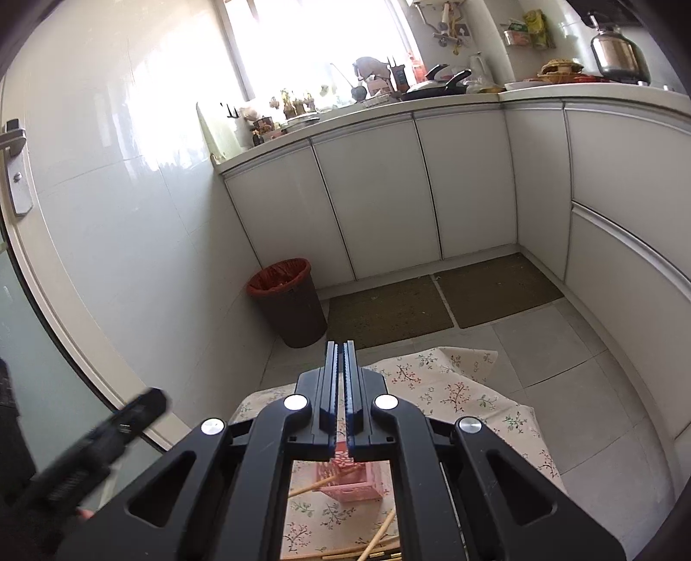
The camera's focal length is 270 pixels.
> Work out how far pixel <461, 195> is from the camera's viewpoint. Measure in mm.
The depth is 975 millimeters.
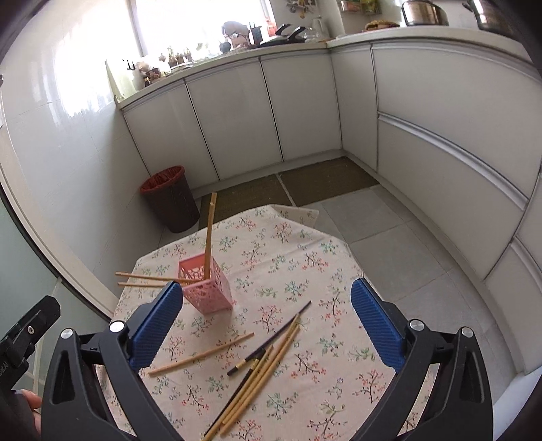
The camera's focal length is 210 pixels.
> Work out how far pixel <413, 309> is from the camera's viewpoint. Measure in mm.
The depth is 500 millimeters.
